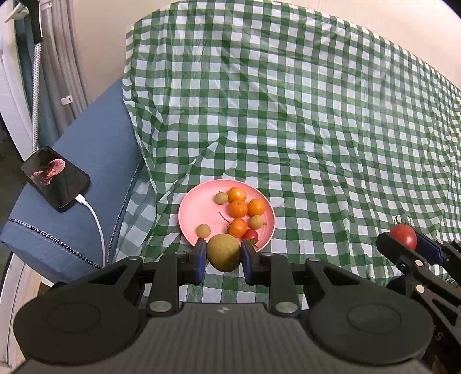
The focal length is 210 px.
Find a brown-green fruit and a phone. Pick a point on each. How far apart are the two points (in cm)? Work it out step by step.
Brown-green fruit: pixel (223, 252), depth ~ 12.4 cm
Phone: pixel (55, 181), depth ~ 26.4 cm
Offset in the image plane ~ 27.7 cm
Depth offset = 26.4 - 12.4 = 14.0 cm
Straight-line distance = sqrt(offset in the image plane**2 + depth offset**2) = sqrt(27.7**2 + 14.0**2) = 31.0 cm
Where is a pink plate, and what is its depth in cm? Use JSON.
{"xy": [196, 210], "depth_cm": 45.0}
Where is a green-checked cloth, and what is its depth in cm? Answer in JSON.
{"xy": [302, 115], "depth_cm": 62.0}
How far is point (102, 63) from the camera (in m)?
0.745
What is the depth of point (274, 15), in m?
0.505
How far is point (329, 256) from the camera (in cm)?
39.6
